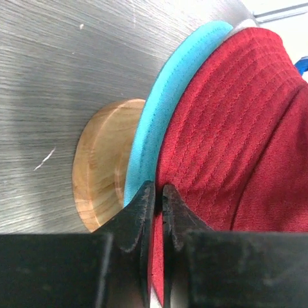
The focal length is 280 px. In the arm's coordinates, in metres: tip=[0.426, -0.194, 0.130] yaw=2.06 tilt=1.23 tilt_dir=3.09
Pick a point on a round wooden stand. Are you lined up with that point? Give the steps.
Round wooden stand: at (102, 163)
Where the gripper would land if lowered straight down: (34, 184)
Offset right in the image ≈ 0.051 m
Offset up in the image ≈ 0.017 m
Image right, in the arm's axes = (cos(yaw), sin(yaw)) = (cos(2.06), sin(2.06)) = (-0.470, 0.883)
Image up, in the arm's axes = (-sin(yaw), cos(yaw)) = (-0.883, -0.470)
Move = offset right × image right + offset up × image up = 0.051 × (-0.470, 0.883) + 0.017 × (-0.883, -0.470) = (-0.039, 0.037) m
New position = tip + move = (0.426, -0.194) + (-0.039, 0.037) = (0.387, -0.157) m
Distance to move = √((-0.039)² + 0.037²) = 0.054 m
Lined up (within 0.02 m)? 0.054 ≥ 0.02, so no
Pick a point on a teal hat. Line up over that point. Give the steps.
Teal hat: at (164, 106)
Where the gripper would land if lowered straight down: (34, 184)
Offset right in the image ≈ 0.005 m
Offset up in the image ≈ 0.046 m
Image right, in the arm's axes = (cos(yaw), sin(yaw)) = (cos(2.06), sin(2.06)) = (-0.470, 0.883)
Image up, in the arm's axes = (-sin(yaw), cos(yaw)) = (-0.883, -0.470)
Move = offset right × image right + offset up × image up = 0.005 × (-0.470, 0.883) + 0.046 × (-0.883, -0.470) = (-0.043, -0.017) m
New position = tip + move = (0.426, -0.194) + (-0.043, -0.017) = (0.383, -0.211) m
Distance to move = √((-0.043)² + (-0.017)²) = 0.046 m
Lined up to begin with (within 0.02 m)? 0.046 ≥ 0.02, so no
